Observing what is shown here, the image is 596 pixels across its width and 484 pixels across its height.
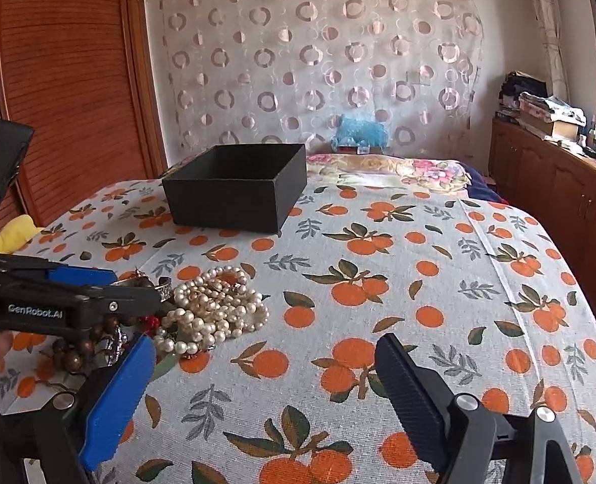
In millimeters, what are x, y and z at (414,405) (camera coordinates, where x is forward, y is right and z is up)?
(77, 35, -47)

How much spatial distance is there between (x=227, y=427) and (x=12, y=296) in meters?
0.127

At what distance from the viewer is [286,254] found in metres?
0.276

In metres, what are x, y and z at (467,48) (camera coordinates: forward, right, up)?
(1.546, 1.167, 1.290)

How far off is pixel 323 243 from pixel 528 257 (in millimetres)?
215

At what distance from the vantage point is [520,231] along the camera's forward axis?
0.961 feet

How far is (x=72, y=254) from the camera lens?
29.5 centimetres

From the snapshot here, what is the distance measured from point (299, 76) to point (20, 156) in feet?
6.843

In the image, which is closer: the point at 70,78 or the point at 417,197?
the point at 417,197

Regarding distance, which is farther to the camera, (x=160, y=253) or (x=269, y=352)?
(x=160, y=253)

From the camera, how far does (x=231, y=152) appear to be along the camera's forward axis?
0.398 meters

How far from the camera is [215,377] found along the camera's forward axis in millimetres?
169

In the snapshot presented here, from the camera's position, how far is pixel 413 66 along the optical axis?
1.718 metres

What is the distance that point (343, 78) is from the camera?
1870 mm

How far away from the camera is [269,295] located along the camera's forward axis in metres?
0.230

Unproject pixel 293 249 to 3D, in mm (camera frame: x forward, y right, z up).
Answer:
(281, -4, -7)

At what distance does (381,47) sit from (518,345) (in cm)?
208.4

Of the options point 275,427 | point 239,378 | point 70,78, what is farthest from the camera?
point 70,78

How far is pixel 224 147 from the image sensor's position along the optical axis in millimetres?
397

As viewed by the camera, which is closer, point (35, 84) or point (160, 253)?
point (160, 253)

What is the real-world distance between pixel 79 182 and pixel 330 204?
1.023m

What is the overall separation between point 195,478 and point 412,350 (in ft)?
0.479

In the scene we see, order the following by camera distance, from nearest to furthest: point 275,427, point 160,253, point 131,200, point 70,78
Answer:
point 275,427, point 160,253, point 131,200, point 70,78
